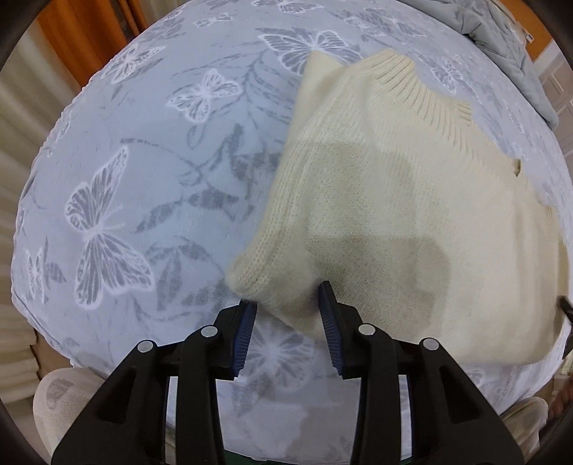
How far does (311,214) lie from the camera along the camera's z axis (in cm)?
12.5

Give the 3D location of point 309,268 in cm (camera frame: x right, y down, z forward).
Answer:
(1.3, 2.0, 12.4)

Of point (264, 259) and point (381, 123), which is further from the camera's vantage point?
point (381, 123)

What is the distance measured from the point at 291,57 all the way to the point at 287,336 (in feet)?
0.874

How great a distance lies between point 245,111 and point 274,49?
0.375ft

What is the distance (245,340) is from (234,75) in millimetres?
224

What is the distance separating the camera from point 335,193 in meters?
0.129

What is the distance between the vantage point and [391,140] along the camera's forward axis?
0.502 feet

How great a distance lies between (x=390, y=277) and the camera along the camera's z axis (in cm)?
13.6

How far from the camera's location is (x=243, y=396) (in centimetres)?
12.0

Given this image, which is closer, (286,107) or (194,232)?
(194,232)

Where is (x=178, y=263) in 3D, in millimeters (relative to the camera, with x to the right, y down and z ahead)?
(-73, 20, 136)

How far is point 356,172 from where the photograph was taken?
0.135 m

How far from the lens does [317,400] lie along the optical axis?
122 millimetres

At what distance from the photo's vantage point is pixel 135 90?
0.551 ft

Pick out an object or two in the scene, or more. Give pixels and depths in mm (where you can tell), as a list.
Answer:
- small cream knitted sweater (394, 200): 143 mm
- grey quilted cover (501, 43)
- pale blue butterfly-print blanket (143, 179): 146 mm

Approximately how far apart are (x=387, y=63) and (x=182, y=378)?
0.859ft
